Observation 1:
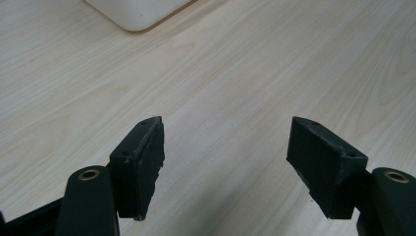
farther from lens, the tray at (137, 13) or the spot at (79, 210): The tray at (137, 13)
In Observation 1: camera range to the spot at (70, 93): 19.4 cm
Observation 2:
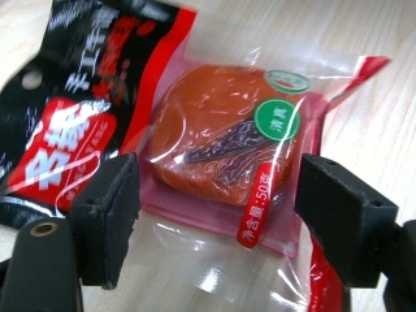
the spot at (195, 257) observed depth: 11.2 cm
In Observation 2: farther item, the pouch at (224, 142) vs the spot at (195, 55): The spot at (195, 55)
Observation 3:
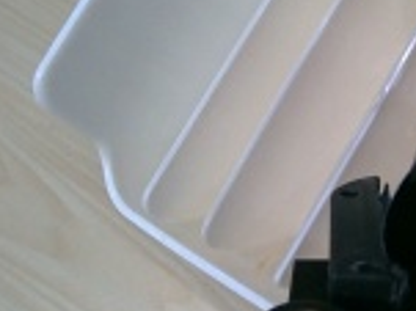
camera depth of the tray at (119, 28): 20.8 cm
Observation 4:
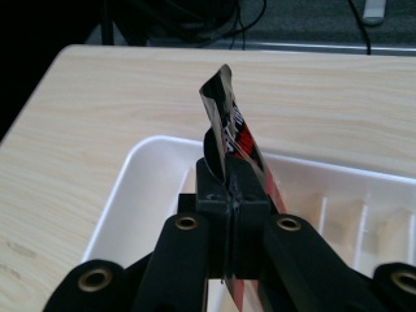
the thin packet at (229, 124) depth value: 10.9 cm
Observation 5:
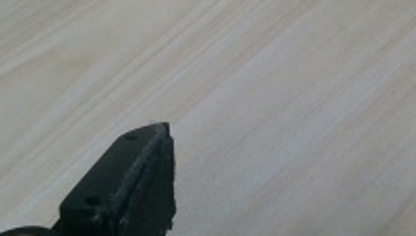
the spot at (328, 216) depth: 14.8 cm
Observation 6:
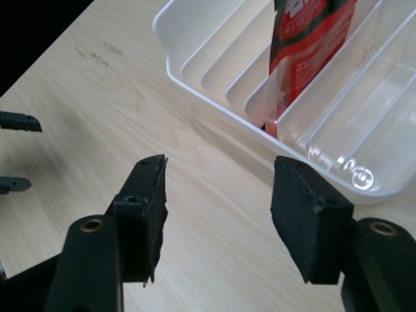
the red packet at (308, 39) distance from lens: 17.6 cm
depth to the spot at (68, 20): 55.8 cm
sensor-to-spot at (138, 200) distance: 7.1 cm
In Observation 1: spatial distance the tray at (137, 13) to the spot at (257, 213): 20.8 cm
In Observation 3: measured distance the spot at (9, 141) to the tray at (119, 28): 14.4 cm
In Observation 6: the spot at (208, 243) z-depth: 24.7 cm
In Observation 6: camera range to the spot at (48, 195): 33.3 cm
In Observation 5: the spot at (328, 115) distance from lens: 16.7 cm
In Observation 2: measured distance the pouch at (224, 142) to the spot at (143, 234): 4.9 cm
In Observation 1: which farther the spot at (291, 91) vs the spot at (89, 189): The spot at (291, 91)
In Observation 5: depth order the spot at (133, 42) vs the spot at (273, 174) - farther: The spot at (133, 42)
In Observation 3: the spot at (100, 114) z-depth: 21.5 cm
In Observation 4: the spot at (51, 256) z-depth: 30.1 cm
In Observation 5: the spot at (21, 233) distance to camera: 7.6 cm
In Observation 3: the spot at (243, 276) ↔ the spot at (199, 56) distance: 8.3 cm
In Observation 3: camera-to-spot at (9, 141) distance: 32.9 cm
